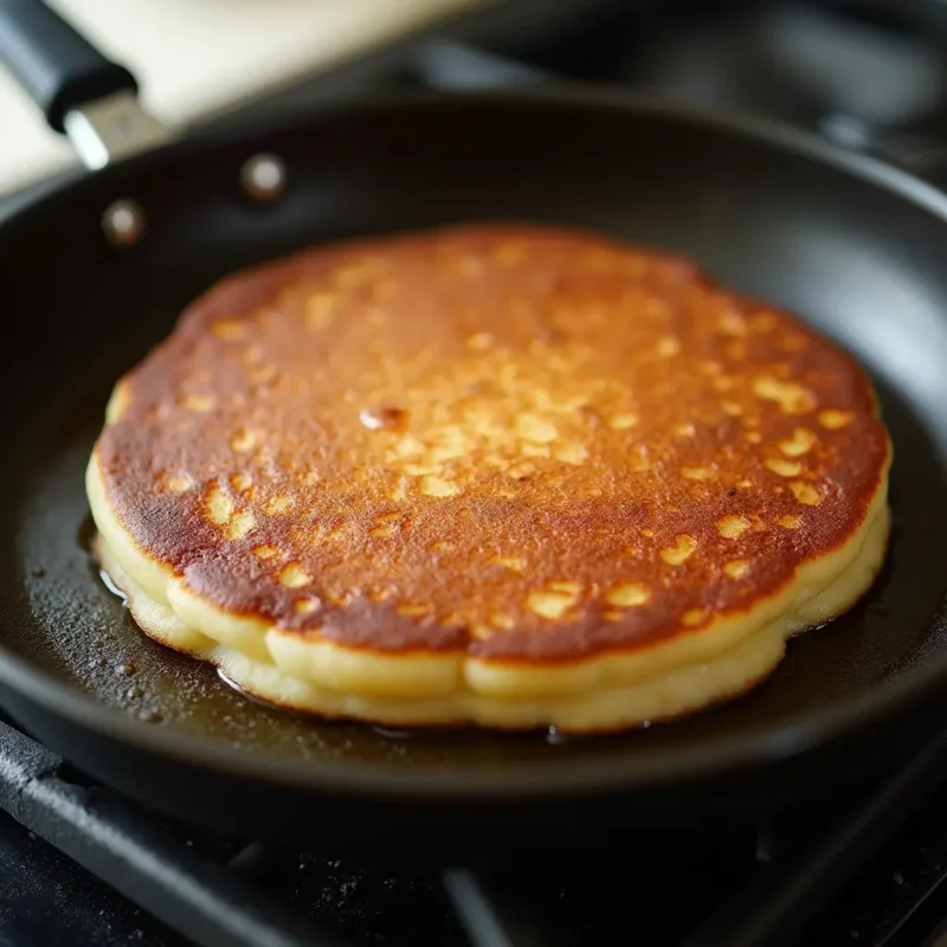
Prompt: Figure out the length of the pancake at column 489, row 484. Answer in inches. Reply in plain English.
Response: Around 6.5 inches long.

